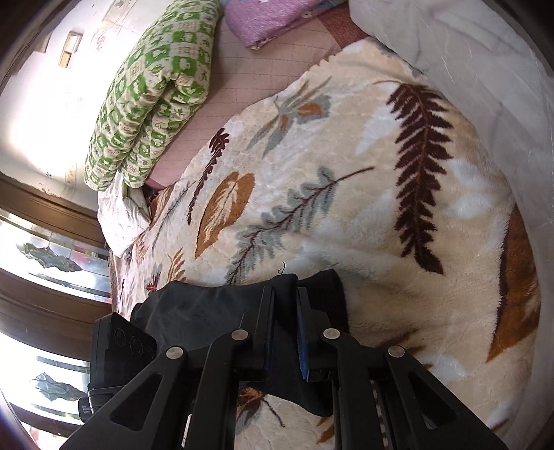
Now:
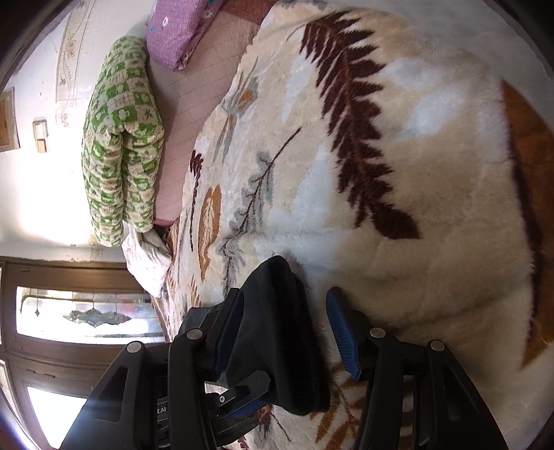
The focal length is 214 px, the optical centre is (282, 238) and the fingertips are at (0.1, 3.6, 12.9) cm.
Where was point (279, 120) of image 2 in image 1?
[351, 150]
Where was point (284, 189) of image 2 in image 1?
[344, 209]
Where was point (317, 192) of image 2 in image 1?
[377, 223]
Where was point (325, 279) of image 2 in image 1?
[367, 288]
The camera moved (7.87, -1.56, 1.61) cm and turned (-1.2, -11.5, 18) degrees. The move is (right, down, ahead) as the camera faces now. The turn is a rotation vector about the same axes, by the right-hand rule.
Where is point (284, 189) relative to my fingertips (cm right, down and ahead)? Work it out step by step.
In image 1: (344, 209)
Lens distortion: small
Corrected for the turn = (344, 209) rotated by (1.2, 11.5, -18) degrees = (379, 176)
Shift in x = 379 − 284 = 95 px
Pixels from centre = 379 − 282 = 97 px
Depth = (focal length × move right − pixels from centre × move ahead) ÷ shift = (214 × 7.87 − 97 × 1.61) ÷ 95 = (1684.18 − 156.17) ÷ 95 = 1528.01 ÷ 95 = 16.1 cm
Right of the camera = (x − centre x) × depth ÷ focal length = (284 − 282) × 16.1 ÷ 214 = 0.2 cm
Down from the camera = (y − centre y) × depth ÷ focal length = (189 − 238) × 16.1 ÷ 214 = -3.7 cm
From the fingertips = (right, down, depth) − fingertips = (0.2, -3.7, 16.1) − (0.1, 3.6, 12.9) = (0.1, -7.3, 3.2) cm
Between the fingers? no
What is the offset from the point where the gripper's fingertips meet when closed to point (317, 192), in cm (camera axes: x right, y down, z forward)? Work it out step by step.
In image 1: (377, 223)
Lens distortion: too large to triangulate
Depth ≈ 12.8 cm
Right of the camera = (x − centre x) × depth ÷ focal length = (317 − 282) × 12.8 ÷ 214 = 2.1 cm
Down from the camera = (y − centre y) × depth ÷ focal length = (192 − 238) × 12.8 ÷ 214 = -2.8 cm
From the fingertips = (right, down, depth) − fingertips = (2.1, -2.8, 12.8) − (0.1, 3.6, 12.9) = (2.0, -6.4, -0.1) cm
Between the fingers? no
